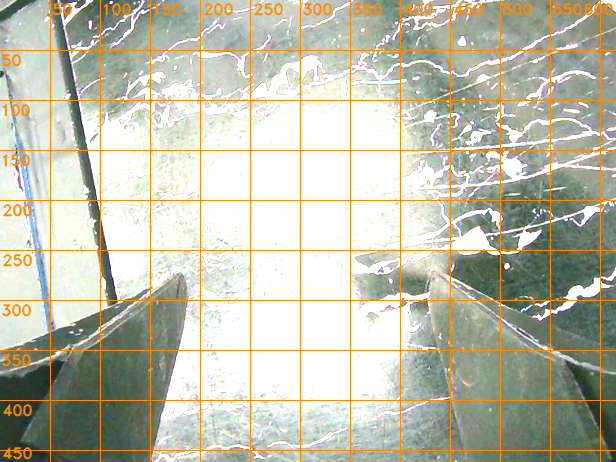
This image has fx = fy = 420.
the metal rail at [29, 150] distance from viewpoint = 359 mm
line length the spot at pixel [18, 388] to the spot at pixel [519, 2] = 293 mm
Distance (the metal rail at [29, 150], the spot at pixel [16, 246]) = 83 mm
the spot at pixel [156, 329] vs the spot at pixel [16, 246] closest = the spot at pixel [156, 329]
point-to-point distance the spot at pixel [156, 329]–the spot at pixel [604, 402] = 106 mm
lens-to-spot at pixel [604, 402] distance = 60 mm
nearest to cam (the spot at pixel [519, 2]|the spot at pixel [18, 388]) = the spot at pixel [18, 388]
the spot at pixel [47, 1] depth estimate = 370 mm
